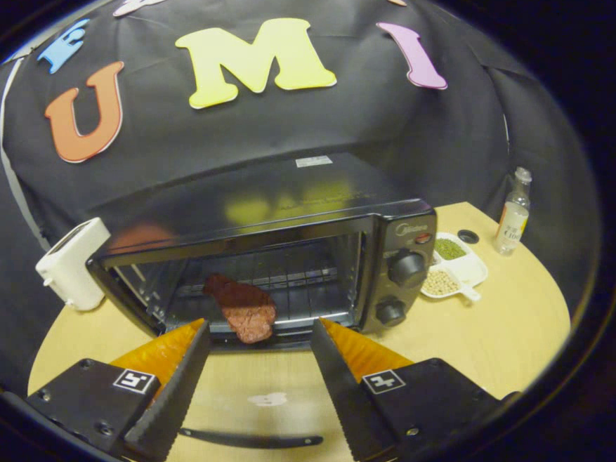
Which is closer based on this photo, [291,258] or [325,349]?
[325,349]

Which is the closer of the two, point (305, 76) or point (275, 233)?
point (275, 233)

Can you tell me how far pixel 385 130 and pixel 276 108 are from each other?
286 mm

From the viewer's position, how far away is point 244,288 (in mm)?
261

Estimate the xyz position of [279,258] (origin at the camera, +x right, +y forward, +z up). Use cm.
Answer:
(-4.4, 34.6, -4.8)

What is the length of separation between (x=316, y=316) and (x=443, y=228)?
1.275 ft

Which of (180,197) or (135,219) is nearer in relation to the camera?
(135,219)

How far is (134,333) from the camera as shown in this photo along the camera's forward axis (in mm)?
257

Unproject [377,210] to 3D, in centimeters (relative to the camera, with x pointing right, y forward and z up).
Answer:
(5.3, 16.4, 1.7)

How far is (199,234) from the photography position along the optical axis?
16.3 cm

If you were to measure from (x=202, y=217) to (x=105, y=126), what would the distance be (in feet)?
1.807

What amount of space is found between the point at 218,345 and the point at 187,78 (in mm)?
639

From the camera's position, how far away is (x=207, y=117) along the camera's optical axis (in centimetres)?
43.4

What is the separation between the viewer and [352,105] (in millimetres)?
478

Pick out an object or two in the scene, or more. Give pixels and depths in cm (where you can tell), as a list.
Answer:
- wire rack (293, 282)
- light wood-grain table (497, 331)
- toaster oven (300, 225): 15.7 cm

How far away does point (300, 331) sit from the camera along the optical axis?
241 millimetres

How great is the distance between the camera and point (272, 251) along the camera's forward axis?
36.4cm

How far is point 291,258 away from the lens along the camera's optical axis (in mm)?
340
